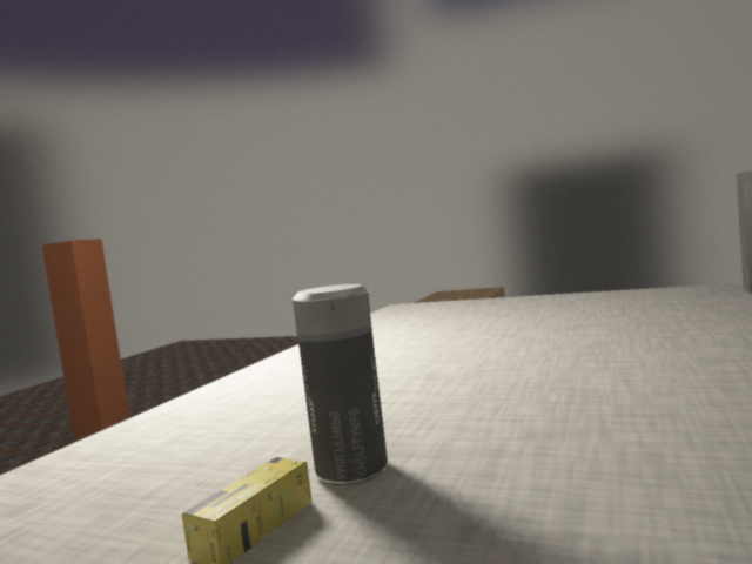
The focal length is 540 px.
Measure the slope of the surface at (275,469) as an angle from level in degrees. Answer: roughly 0°
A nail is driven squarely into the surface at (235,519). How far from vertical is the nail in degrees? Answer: roughly 90°
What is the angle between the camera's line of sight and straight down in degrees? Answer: roughly 85°
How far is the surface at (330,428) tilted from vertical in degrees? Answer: roughly 0°
